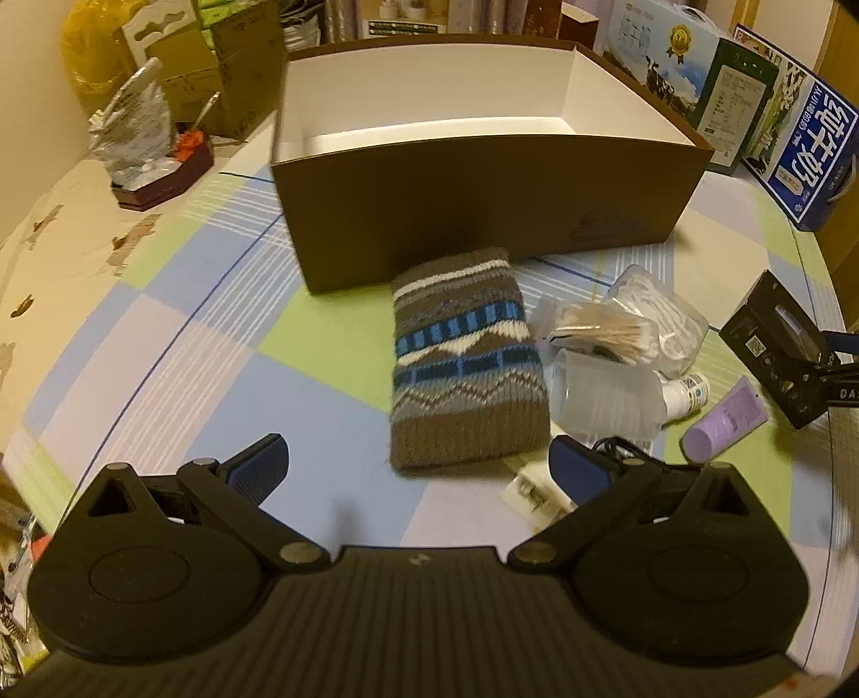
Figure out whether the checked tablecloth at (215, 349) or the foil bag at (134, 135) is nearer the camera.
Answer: It looks like the checked tablecloth is nearer.
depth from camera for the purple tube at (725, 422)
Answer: The purple tube at (725, 422) sits about 0.214 metres away.
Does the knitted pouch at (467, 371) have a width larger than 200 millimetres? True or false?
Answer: false
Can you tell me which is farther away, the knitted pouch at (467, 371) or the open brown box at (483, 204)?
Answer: That's the open brown box.
